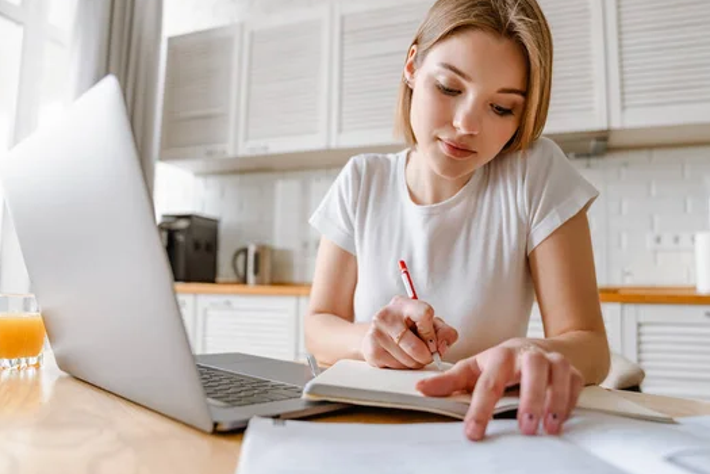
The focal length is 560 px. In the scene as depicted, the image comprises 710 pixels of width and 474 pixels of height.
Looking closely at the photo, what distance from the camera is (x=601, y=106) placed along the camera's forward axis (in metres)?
2.35

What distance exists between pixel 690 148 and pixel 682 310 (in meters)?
0.91

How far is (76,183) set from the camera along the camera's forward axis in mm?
532

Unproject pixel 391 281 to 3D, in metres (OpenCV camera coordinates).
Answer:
(0.07, 0.09, 1.11)

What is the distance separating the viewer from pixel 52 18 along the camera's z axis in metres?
3.11

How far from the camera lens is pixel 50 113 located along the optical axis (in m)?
3.06

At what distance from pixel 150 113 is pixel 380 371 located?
9.33 ft

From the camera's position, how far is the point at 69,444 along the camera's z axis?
1.39 ft

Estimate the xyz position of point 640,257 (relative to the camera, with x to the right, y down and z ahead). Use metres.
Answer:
(1.31, 0.10, 2.58)

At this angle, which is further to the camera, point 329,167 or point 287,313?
point 329,167

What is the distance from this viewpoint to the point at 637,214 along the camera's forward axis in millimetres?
2587

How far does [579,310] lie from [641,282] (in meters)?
1.94

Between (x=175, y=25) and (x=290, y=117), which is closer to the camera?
(x=290, y=117)

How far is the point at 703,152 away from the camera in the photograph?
251cm

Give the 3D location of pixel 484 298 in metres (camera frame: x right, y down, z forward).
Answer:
(0.24, 0.12, 1.05)

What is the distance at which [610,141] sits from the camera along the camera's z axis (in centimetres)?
253

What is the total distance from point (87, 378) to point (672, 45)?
2470mm

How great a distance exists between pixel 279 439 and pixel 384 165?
0.88m

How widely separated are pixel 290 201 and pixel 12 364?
8.18ft

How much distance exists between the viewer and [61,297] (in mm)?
668

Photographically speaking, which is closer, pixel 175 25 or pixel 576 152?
pixel 576 152

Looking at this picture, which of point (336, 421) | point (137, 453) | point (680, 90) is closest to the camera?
point (137, 453)

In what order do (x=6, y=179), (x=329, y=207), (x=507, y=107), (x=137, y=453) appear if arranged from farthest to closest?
(x=329, y=207)
(x=507, y=107)
(x=6, y=179)
(x=137, y=453)
